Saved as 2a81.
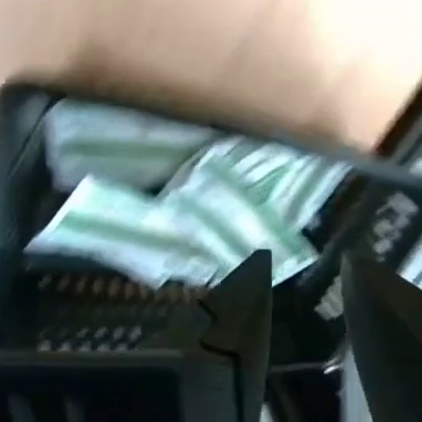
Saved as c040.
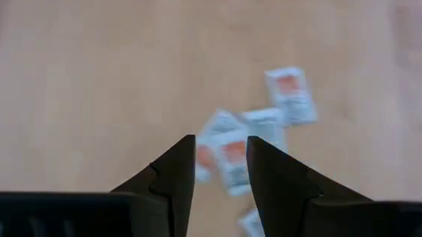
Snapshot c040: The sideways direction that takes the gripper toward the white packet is right.
